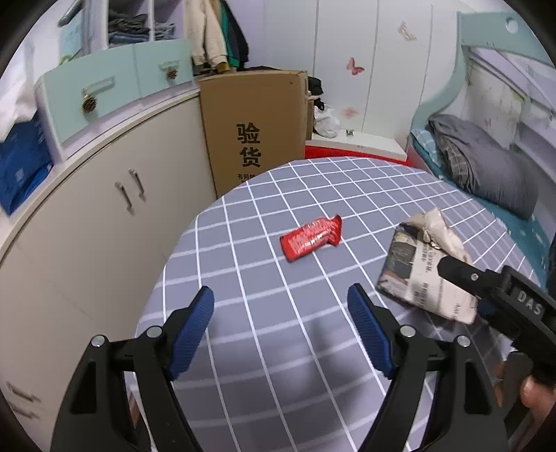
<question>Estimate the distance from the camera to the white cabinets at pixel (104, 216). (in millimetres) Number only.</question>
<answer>458</answer>
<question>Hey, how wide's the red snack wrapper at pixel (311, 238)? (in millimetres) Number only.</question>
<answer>31</answer>
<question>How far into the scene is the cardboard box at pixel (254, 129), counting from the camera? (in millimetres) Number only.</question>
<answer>842</answer>
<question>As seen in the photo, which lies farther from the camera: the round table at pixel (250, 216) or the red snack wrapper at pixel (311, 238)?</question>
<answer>round table</answer>
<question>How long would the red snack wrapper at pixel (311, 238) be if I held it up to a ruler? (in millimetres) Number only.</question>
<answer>69</answer>
